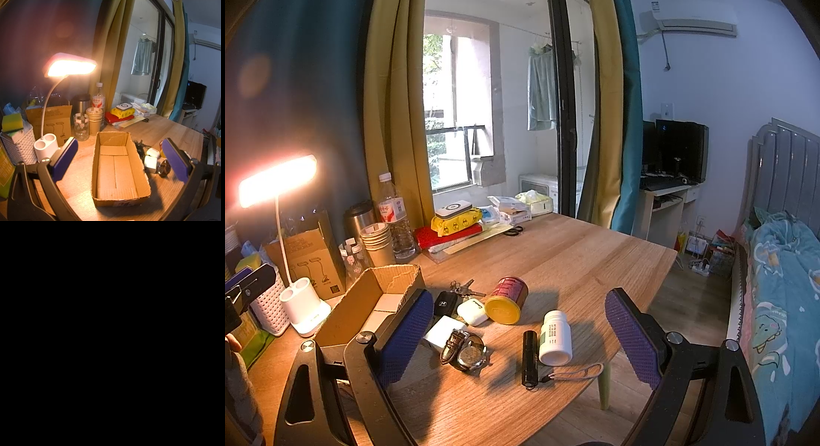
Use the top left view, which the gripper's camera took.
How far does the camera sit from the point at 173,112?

About 110.3 cm

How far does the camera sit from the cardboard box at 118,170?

About 29.0 cm

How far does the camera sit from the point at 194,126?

About 165.9 cm

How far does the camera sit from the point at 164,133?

About 52.4 cm

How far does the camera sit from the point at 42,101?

About 32.7 cm

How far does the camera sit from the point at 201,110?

About 150.3 cm

